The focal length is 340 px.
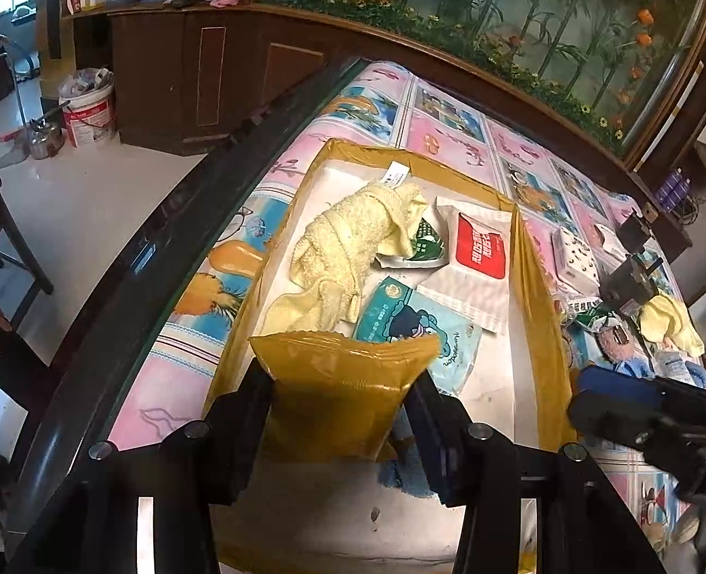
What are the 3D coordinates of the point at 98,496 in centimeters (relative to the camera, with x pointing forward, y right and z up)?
(4.7, -5.6, -4.7)

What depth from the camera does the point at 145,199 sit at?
1128 mm

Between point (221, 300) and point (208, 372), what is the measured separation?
0.045 meters

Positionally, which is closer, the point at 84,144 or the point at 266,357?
the point at 266,357

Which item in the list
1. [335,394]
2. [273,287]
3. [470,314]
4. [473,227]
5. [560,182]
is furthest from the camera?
[560,182]

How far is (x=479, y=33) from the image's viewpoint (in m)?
0.947

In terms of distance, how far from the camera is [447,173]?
272mm

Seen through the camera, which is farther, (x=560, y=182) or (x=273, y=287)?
(x=560, y=182)

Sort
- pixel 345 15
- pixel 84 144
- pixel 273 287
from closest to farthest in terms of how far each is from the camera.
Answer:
pixel 273 287 → pixel 345 15 → pixel 84 144

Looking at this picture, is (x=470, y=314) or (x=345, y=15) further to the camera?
(x=345, y=15)

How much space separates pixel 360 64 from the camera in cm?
50.6

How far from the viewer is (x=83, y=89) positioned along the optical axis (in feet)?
3.181

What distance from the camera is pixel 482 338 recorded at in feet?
0.735

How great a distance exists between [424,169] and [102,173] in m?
1.520

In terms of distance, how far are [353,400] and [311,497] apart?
0.074 m

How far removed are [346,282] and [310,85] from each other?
1.186ft

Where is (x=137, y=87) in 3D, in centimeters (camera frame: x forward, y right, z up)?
(105.3, -93.6, 88.7)

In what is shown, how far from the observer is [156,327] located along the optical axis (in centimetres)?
16.5

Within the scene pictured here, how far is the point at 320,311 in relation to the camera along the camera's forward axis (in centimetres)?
17.2

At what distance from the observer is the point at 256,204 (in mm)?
240

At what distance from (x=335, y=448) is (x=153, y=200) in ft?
4.422

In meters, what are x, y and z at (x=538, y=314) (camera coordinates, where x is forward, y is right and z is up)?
(0.214, 0.133, -0.020)

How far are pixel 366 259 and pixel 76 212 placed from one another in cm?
140.3
